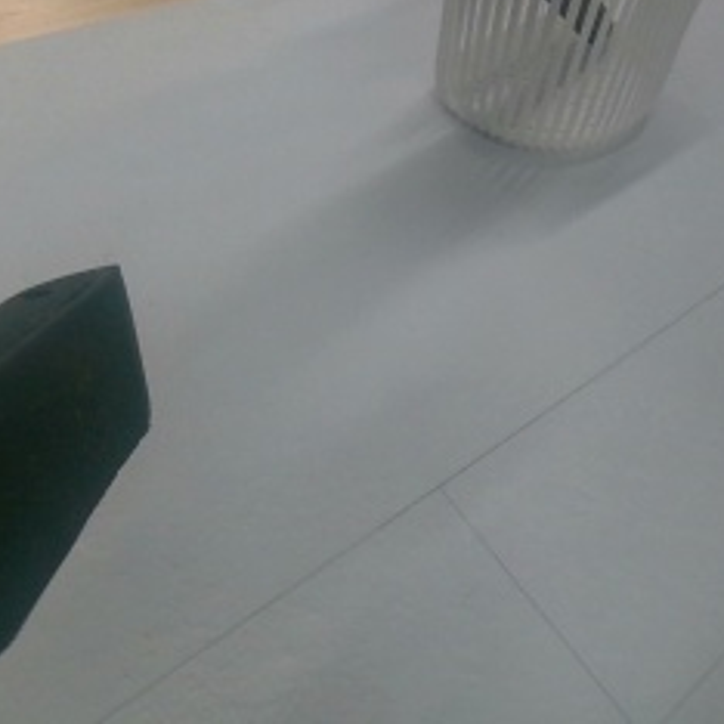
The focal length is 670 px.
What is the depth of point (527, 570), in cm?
20.7
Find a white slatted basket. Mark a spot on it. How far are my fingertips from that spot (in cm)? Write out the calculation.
Where the fingertips would meet: at (462, 323), depth ~ 10.8 cm
White slatted basket: at (567, 57), depth ~ 27.5 cm
Forward = object depth - fingertip depth = 27.5 - 10.8 = 16.7 cm
Right of the fingertips ~ 5.0 cm
Down from the fingertips ~ -11.7 cm
Distance = sqrt(forward**2 + right**2 + down**2) = sqrt(16.7**2 + 5.0**2 + (-11.7)**2) = 21.0 cm
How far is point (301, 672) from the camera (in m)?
0.182
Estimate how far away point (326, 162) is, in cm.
30.1
